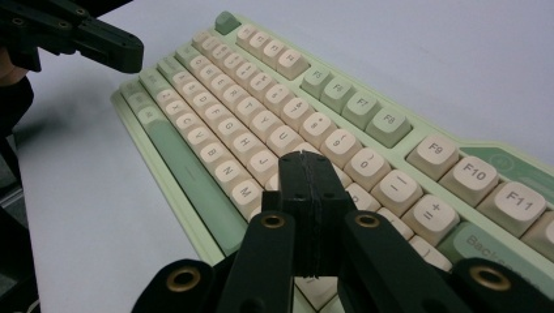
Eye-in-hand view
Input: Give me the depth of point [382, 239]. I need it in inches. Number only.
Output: 2.4
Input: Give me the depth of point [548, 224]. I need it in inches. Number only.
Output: 4.3
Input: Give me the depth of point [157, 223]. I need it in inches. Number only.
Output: 7.4
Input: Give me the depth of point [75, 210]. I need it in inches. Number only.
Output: 8.2
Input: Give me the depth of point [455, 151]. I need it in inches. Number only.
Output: 5.3
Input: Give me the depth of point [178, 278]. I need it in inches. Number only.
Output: 2.2
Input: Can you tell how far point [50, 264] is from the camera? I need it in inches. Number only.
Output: 7.3
